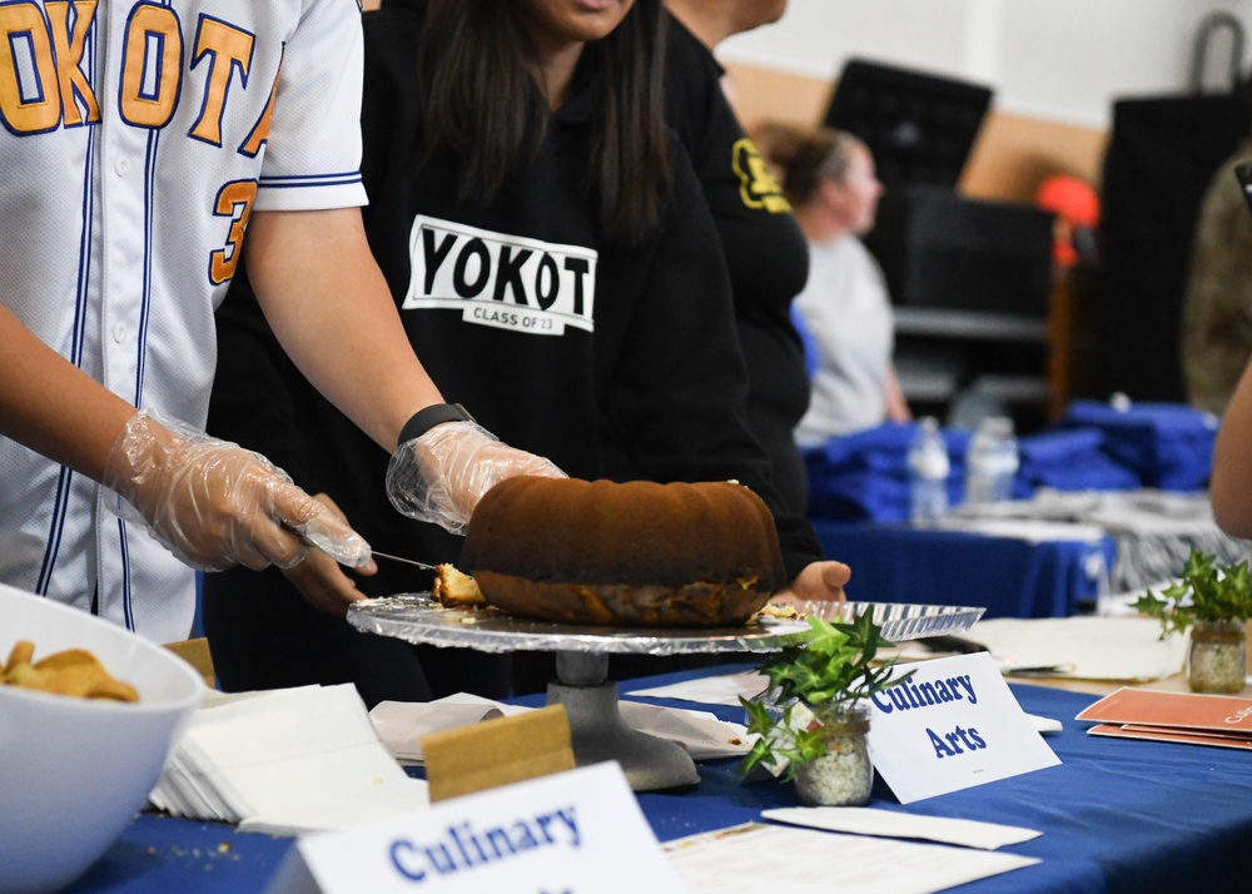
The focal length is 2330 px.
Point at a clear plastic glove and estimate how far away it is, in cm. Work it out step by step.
Pixel: (219, 501)
Edge pixels: (109, 453), (367, 561)
Size in pixels = √((367 − 109)² + (561 − 453)²) = 280 px
Physical size ≈ 21.2 cm
Depth = focal length × physical size ÷ size in pixels = 2330 × 21.2 ÷ 280 = 176.4 cm
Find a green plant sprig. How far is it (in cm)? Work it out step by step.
Pixel: (815, 688)
Edge pixels: (740, 773), (873, 617)
Size in pixels = √((873 − 740)² + (773 − 617)²) = 205 px
Physical size ≈ 14.3 cm
Depth = focal length × physical size ÷ size in pixels = 2330 × 14.3 ÷ 205 = 162.5 cm
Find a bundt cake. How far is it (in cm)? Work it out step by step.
Pixel: (625, 551)
Edge pixels: (465, 544), (780, 559)
Size in pixels = √((780 − 465)² + (559 − 544)²) = 315 px
Physical size ≈ 22.1 cm
Depth = focal length × physical size ÷ size in pixels = 2330 × 22.1 ÷ 315 = 163.5 cm
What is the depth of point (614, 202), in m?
2.362
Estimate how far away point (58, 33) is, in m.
1.860
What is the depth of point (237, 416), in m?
2.274
